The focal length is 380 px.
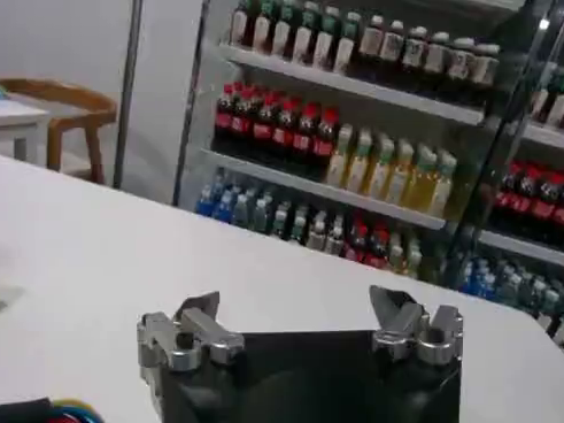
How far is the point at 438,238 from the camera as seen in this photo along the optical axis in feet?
4.33

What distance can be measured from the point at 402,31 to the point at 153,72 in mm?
1278

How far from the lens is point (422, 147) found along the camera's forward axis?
1327 millimetres

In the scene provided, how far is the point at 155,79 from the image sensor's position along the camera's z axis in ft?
6.37

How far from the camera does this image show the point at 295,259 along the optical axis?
1.909 ft

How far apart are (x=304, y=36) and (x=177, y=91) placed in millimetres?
926

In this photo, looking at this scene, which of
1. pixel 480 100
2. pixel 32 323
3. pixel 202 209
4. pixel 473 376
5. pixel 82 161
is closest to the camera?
pixel 32 323

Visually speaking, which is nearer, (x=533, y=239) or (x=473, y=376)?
(x=473, y=376)

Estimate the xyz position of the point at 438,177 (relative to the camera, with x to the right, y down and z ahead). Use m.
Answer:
(0.526, -0.114, 1.271)

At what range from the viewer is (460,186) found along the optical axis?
4.064 feet

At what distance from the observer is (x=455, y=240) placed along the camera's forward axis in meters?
1.20

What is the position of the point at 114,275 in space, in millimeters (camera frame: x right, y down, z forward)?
(-190, 72, 431)

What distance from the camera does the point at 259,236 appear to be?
632 millimetres

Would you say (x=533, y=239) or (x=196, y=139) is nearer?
(x=533, y=239)

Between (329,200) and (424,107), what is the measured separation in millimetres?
536

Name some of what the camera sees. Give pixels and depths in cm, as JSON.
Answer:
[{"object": "desk", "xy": [89, 231], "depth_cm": 51.1}]

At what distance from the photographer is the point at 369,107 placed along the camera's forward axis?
5.172 ft

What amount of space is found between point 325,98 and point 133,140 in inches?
42.89
